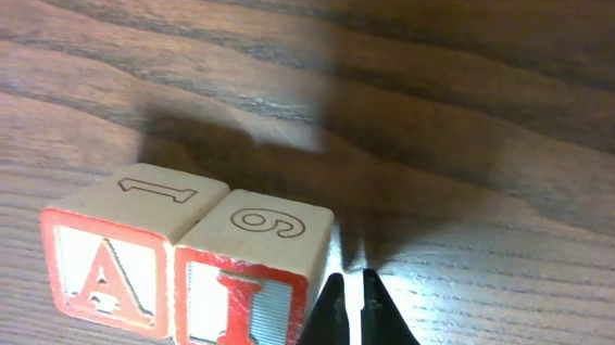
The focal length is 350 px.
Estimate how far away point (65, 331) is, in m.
0.130
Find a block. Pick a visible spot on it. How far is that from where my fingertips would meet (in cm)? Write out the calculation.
Where the fingertips would meet: at (343, 303), depth ≈ 9.5 cm
Block: at (114, 226), depth ≈ 7.7 cm
Ahead = object depth − fingertip depth = 7.7 − 9.5 = -1.8 cm
Right of the fingertips ≈ -5.0 cm
Down from the fingertips ≈ -2.3 cm
Total distance = √(ahead² + right² + down²) = √((-1.8)² + (-5.0)² + (-2.3)²) = 5.8 cm
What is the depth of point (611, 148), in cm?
8.3
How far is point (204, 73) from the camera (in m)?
0.090
